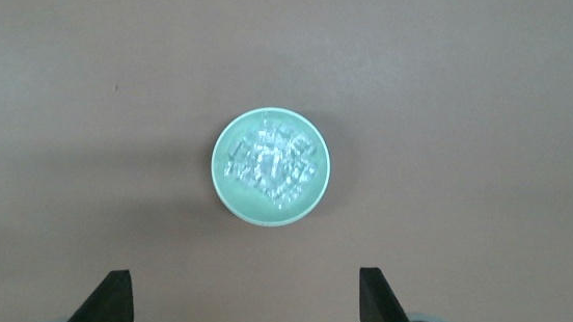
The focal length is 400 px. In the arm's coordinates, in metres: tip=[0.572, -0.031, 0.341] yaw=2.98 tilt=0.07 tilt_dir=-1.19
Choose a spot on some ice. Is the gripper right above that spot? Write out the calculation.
Ice: at (271, 160)
Going straight down, the gripper lands at: (270, 166)
Gap right in the picture ≈ 0.002 m
Gap up in the picture ≈ 0.006 m
Picture right, in the arm's axes = (cos(yaw), sin(yaw)) = (cos(2.98), sin(2.98)) = (-0.987, 0.161)
Picture up, in the arm's axes = (-sin(yaw), cos(yaw)) = (-0.161, -0.987)
Move = gap right × picture right + gap up × picture up = 0.002 × (-0.987, 0.161) + 0.006 × (-0.161, -0.987) = (-0.003, -0.006) m
Target = tip + move = (0.572, -0.031) + (-0.003, -0.006) = (0.569, -0.037) m
Length of the move = √((-0.003)² + (-0.006)²) = 0.007 m
Lined up (within 0.02 m)? 0.007 < 0.02, so yes
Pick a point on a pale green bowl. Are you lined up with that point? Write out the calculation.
Pale green bowl: at (247, 203)
Going straight down, the gripper lands at: (270, 166)
Gap right in the picture ≈ -0.027 m
Gap up in the picture ≈ -0.043 m
Picture right, in the arm's axes = (cos(yaw), sin(yaw)) = (cos(2.98), sin(2.98)) = (-0.987, 0.161)
Picture up, in the arm's axes = (-sin(yaw), cos(yaw)) = (-0.161, -0.987)
Move = gap right × picture right + gap up × picture up = -0.027 × (-0.987, 0.161) + (-0.043) × (-0.161, -0.987) = (0.034, 0.038) m
Target = tip + move = (0.572, -0.031) + (0.034, 0.038) = (0.606, 0.007) m
Length of the move = √(0.034² + 0.038²) = 0.051 m
Lined up (within 0.02 m)? 0.051 ≥ 0.02, so no
